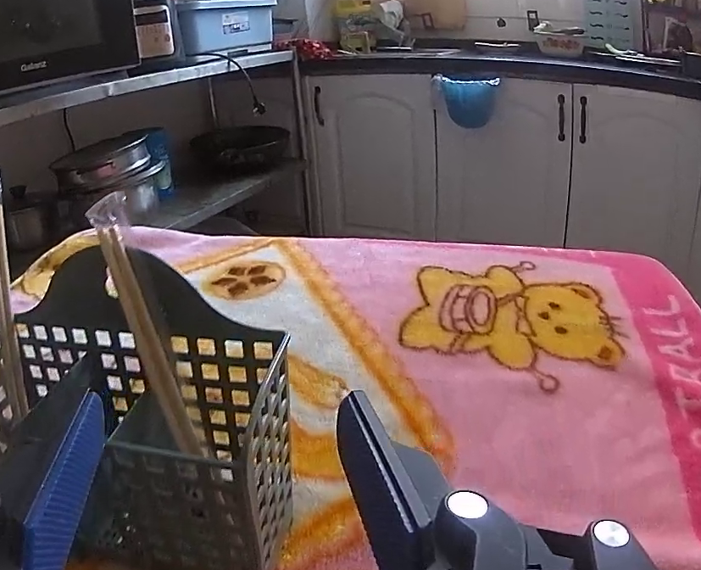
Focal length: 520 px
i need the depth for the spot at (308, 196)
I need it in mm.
1706 mm
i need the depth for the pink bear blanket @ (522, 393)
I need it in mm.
373 mm
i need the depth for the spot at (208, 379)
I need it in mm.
250 mm
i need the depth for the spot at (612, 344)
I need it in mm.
420 mm
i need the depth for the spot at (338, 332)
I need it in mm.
457 mm
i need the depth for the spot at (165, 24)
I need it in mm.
1027 mm
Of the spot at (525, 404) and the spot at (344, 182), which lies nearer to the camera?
The spot at (525, 404)
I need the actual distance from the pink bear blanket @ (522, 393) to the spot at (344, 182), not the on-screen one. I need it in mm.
1377 mm
